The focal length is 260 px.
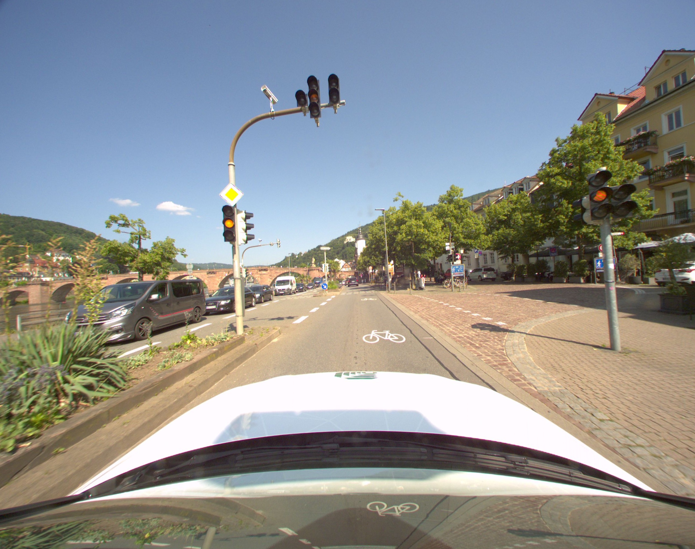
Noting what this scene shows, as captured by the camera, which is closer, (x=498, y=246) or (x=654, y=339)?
(x=654, y=339)

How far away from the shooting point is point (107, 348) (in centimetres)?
308

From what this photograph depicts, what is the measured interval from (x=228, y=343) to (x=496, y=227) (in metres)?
32.0

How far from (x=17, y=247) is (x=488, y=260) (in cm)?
4738

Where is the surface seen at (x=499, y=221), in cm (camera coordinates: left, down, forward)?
(-1631, -568, 2881)

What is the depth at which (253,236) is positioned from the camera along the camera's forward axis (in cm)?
677

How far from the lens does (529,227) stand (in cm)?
2210

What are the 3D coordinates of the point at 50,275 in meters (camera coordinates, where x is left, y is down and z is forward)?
(3.44, 0.03, 2.97)

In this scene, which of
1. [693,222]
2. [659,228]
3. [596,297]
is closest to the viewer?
[596,297]

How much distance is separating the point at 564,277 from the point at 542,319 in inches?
726

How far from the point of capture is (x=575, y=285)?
18.0 m

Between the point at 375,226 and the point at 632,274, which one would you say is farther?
the point at 375,226

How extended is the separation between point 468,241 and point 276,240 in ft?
62.0

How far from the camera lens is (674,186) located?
20821 millimetres

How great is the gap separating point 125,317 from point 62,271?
19.5 ft

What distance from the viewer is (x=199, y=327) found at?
1003 cm

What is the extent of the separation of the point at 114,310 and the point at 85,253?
19.1 ft

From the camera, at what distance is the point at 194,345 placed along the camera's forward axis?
203 inches

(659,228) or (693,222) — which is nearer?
(693,222)

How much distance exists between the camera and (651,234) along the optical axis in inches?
885

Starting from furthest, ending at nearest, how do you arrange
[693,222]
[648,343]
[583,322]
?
[693,222] → [583,322] → [648,343]

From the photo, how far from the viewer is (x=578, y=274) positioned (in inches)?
808

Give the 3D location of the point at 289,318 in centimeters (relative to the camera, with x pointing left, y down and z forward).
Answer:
(248, 178, 1021)
